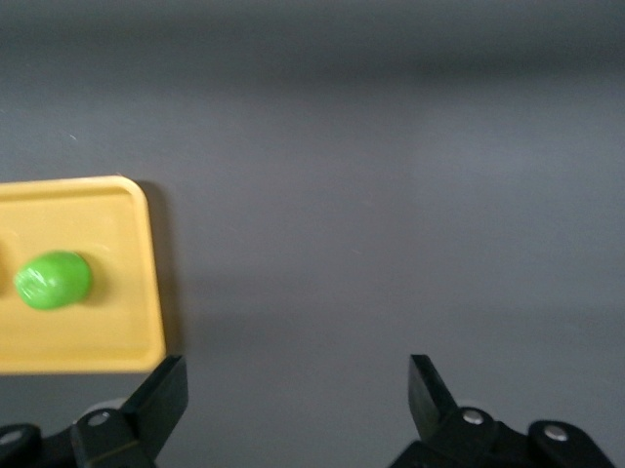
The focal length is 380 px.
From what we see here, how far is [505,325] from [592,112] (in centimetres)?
28.1

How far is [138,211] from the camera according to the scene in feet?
1.588

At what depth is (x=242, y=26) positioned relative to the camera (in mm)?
470

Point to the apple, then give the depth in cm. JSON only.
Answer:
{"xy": [52, 280], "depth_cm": 46.7}

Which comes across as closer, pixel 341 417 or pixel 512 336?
pixel 512 336

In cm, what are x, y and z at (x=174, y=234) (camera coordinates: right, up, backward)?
(-19.2, 0.1, -51.6)

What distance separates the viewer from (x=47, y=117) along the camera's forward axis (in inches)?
20.01

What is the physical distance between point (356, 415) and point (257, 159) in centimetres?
38.0

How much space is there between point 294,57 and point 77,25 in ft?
0.947

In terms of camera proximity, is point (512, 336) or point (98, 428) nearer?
point (98, 428)

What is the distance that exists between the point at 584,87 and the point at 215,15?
1.500ft

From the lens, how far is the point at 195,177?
1.646 feet

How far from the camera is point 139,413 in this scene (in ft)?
0.378

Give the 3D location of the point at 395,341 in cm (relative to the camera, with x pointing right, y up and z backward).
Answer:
(10.8, -14.4, -50.9)

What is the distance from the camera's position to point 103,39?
1.598ft

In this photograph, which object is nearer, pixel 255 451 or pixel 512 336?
pixel 512 336

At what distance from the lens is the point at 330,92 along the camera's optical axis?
0.471 meters

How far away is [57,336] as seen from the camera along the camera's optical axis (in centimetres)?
55.2

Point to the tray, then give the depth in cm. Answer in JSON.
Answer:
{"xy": [146, 331], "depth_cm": 53.6}
